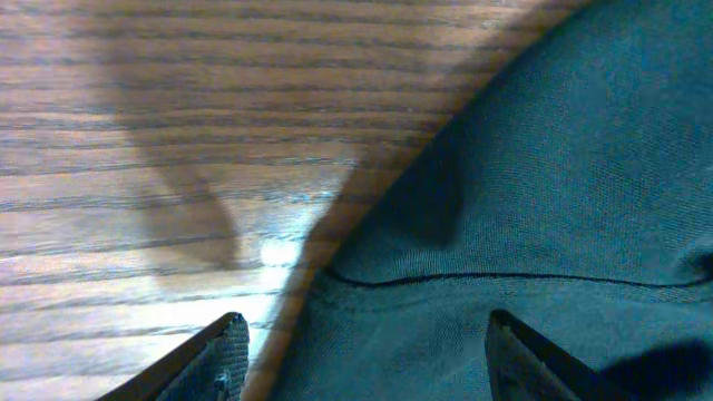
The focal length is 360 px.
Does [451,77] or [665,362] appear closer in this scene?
[451,77]

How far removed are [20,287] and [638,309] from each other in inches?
7.90

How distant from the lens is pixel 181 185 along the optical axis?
0.100m

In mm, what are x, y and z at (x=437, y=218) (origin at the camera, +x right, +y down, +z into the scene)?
(22, 5, 104)

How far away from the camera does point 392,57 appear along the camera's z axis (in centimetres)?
9.9

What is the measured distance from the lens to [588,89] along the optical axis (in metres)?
0.099

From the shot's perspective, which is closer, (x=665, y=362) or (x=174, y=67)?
(x=174, y=67)

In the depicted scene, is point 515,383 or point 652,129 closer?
point 515,383

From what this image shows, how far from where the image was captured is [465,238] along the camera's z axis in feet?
0.350

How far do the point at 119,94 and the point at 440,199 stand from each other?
0.088 metres

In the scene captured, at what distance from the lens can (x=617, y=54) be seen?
0.097m

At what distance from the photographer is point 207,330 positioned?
8.0cm

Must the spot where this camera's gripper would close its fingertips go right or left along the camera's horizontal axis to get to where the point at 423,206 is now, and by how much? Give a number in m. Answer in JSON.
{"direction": "right", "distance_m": 0.019}

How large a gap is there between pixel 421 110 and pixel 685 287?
119 mm

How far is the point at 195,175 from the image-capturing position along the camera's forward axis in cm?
10.0

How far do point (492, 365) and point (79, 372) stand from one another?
0.404 ft

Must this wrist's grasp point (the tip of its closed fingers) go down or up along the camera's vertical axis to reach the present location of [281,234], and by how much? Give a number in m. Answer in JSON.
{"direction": "up", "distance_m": 0.024}

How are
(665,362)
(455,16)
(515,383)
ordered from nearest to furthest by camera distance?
(515,383), (455,16), (665,362)

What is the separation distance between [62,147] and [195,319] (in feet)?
0.198

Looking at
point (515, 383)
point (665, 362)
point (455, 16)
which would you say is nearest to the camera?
point (515, 383)

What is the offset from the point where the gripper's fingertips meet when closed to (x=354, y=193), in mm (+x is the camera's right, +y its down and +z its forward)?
(0, -36, 14)

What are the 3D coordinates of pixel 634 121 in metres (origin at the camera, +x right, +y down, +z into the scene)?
(0.081, -0.023, 0.105)

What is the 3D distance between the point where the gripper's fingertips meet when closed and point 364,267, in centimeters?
1.8

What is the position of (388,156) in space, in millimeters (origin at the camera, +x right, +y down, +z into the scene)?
(9, -13, 107)

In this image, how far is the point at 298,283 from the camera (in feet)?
0.378

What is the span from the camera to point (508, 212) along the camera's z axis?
0.349 ft

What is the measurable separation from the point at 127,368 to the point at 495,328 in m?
0.112
